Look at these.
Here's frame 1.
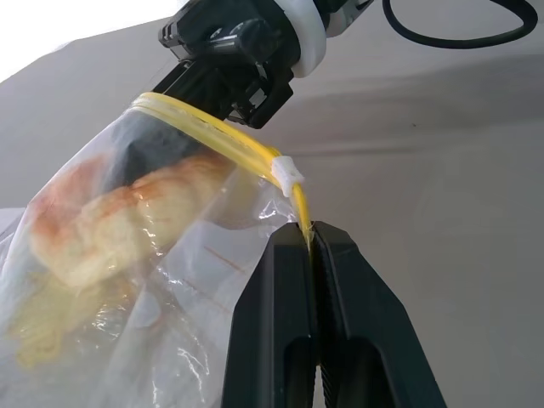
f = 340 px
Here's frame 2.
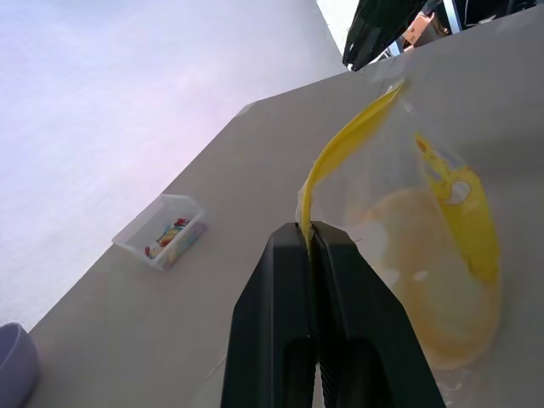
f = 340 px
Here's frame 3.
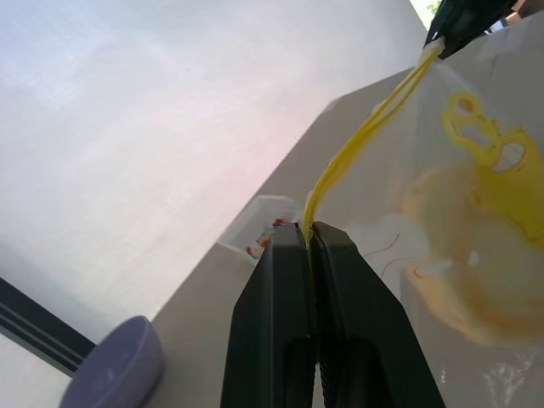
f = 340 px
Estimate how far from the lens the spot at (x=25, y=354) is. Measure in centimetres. approx. 66.5 centimeters
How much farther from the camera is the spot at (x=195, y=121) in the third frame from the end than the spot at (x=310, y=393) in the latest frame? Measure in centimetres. 5.9 centimeters
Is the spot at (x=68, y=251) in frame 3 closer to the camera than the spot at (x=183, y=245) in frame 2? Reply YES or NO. NO
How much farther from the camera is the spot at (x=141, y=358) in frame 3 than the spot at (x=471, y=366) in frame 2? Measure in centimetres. 24.6 centimeters
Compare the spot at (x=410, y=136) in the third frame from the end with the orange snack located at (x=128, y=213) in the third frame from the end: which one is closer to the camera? the orange snack located at (x=128, y=213) in the third frame from the end
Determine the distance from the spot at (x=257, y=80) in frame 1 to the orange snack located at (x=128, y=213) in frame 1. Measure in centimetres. approx. 8.6 centimeters
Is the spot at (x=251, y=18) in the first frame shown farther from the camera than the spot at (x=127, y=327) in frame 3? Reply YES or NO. NO
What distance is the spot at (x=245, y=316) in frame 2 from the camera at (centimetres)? approx. 6.6 centimeters
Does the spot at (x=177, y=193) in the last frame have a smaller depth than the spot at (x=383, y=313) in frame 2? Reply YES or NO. NO
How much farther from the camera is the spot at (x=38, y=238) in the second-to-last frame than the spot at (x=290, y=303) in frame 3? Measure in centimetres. 63.4 centimeters
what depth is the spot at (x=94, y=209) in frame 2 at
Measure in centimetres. approx. 77.9 centimeters
